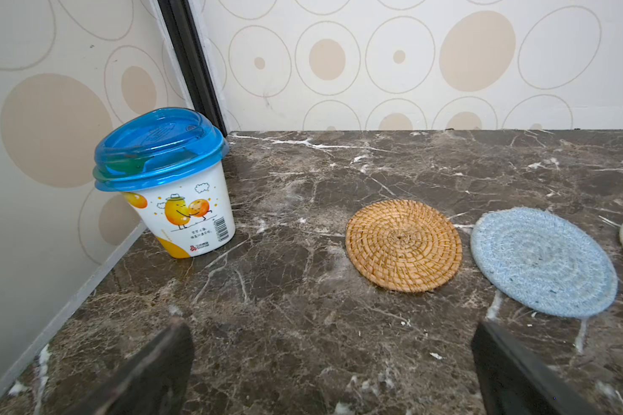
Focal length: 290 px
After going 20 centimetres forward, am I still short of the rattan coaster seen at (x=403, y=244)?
Nope.

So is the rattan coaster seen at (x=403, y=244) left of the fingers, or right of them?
Right, judging by the image.

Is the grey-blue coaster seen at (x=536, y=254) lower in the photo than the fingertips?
Nope.

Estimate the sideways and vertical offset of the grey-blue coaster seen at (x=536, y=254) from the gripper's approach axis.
Shift 17 centimetres right and 8 centimetres down.

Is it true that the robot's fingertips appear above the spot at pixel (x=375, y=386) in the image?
Yep.

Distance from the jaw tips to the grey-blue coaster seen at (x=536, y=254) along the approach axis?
I'd say 13 centimetres.

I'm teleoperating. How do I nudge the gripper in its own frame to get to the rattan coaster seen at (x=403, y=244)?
Shift 7 centimetres right, 8 centimetres down and 15 centimetres forward.

